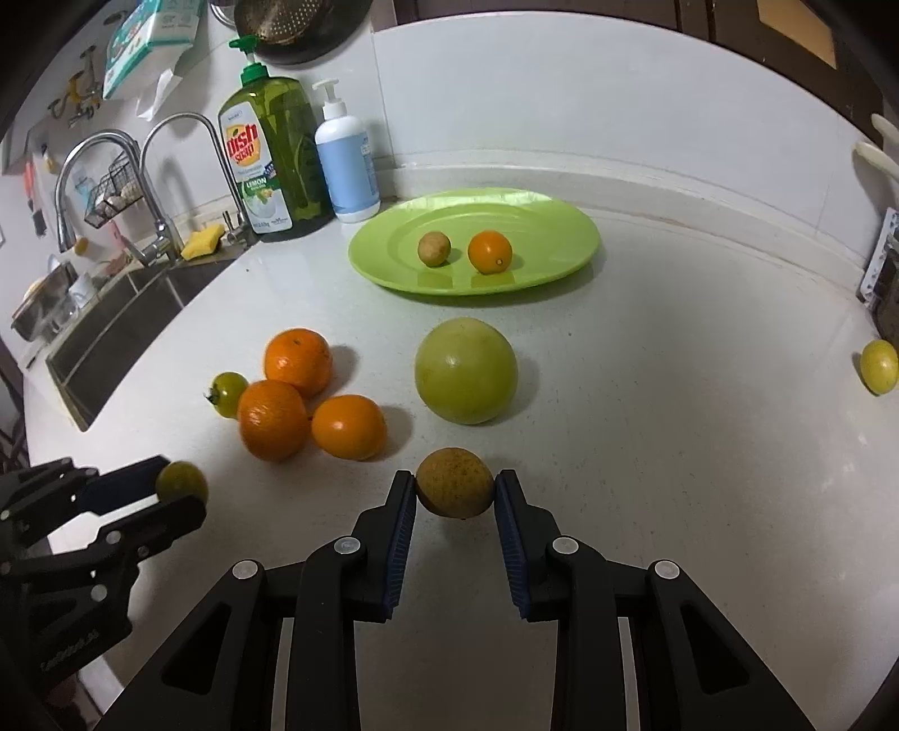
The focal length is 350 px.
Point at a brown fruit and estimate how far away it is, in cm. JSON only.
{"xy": [453, 480], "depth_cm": 11.1}
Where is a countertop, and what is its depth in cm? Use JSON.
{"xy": [646, 451], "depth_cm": 15.2}
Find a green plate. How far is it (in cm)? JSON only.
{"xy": [538, 213], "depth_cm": 31.2}
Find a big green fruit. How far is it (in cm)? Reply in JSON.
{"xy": [467, 370], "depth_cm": 14.8}
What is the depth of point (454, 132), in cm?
34.2
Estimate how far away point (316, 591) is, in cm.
6.0
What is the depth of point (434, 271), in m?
0.262
